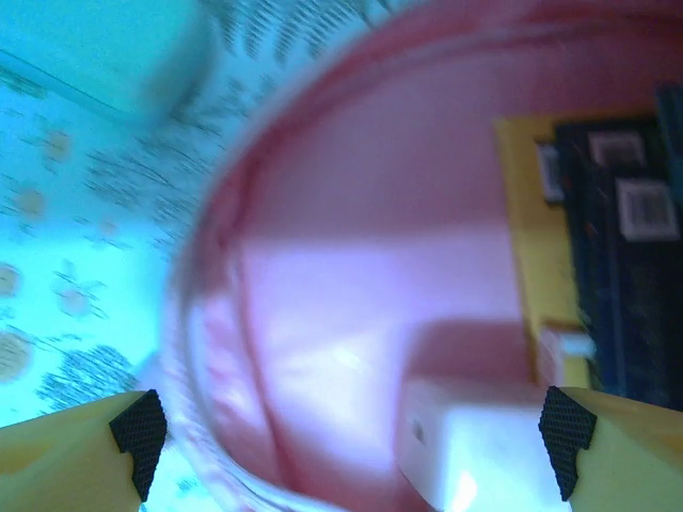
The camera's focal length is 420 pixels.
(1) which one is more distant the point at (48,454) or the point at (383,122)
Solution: The point at (383,122)
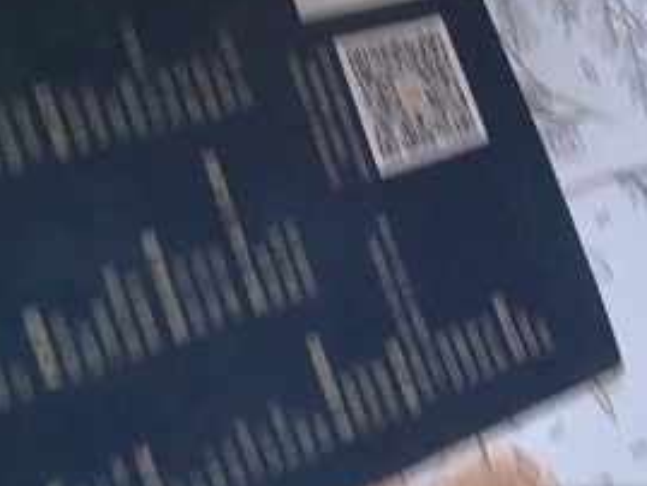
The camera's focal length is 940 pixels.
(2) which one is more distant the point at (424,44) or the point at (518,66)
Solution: The point at (518,66)
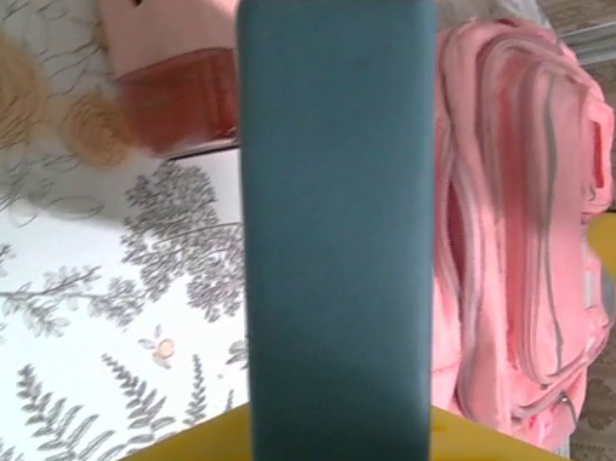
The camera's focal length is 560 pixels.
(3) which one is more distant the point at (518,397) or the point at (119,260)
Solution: The point at (518,397)
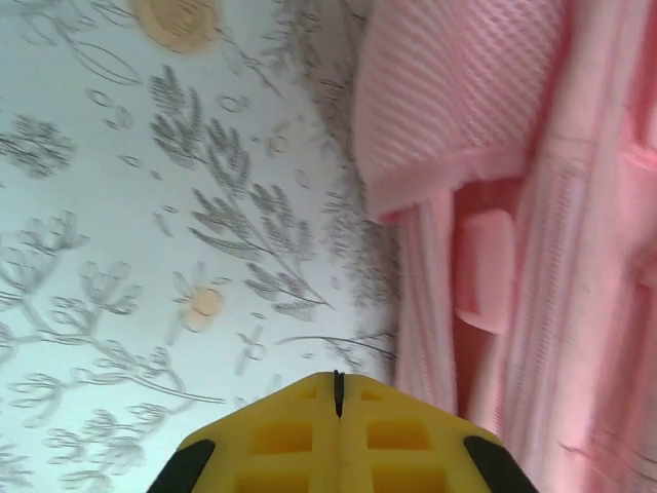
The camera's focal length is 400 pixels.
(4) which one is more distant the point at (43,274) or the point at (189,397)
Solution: The point at (189,397)
